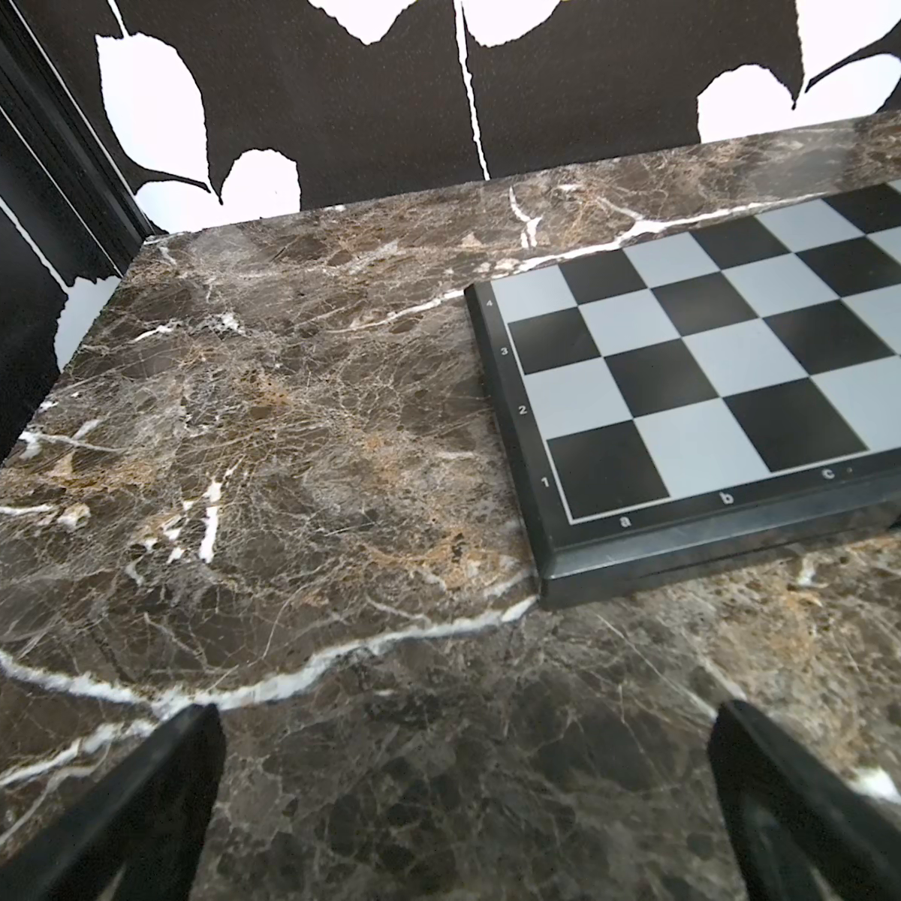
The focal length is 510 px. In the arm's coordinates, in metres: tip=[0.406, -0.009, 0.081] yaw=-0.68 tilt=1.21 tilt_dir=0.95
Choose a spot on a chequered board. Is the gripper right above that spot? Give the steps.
Chequered board: at (839, 329)
Spot straight below the gripper: (492, 789)
Offset right in the image ≈ 0.140 m
Offset up in the image ≈ 0.126 m
Image right, in the arm's axes = (cos(yaw), sin(yaw)) = (cos(-0.68), sin(-0.68)) = (0.778, -0.629)
Image up, in the arm's axes = (-sin(yaw), cos(yaw)) = (0.629, 0.778)
Move = offset right * image right + offset up * image up = 0.140 * (0.778, -0.629) + 0.126 * (0.629, 0.778) = (0.188, 0.010) m
Target = tip + move = (0.406, -0.009) + (0.188, 0.010) = (0.594, 0.001) m
Length of the move = sqrt(0.188^2 + 0.010^2) = 0.188 m
Lined up (within 0.02 m)? 0.188 >= 0.02, so no
